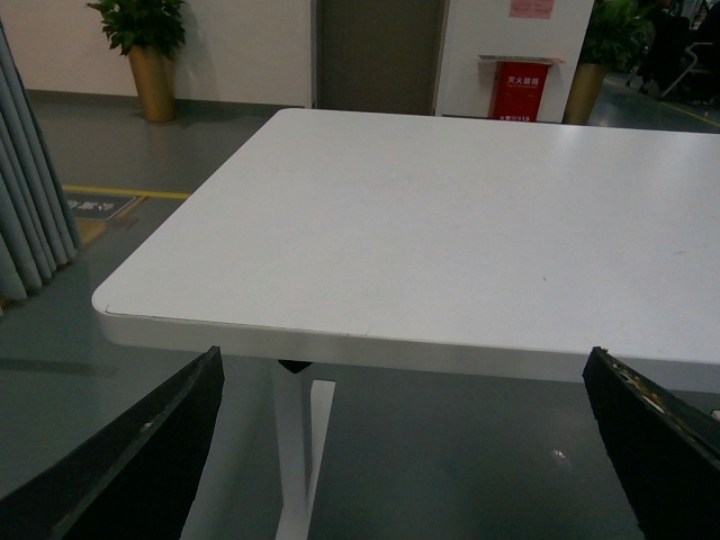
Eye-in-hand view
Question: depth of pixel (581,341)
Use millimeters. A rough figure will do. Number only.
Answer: 287

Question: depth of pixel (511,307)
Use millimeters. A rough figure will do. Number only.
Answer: 317

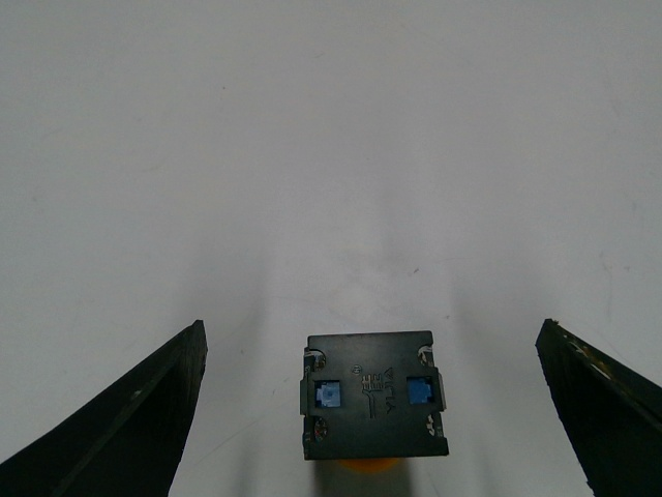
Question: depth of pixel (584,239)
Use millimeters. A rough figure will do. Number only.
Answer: 214

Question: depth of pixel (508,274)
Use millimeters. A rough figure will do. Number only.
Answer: 206

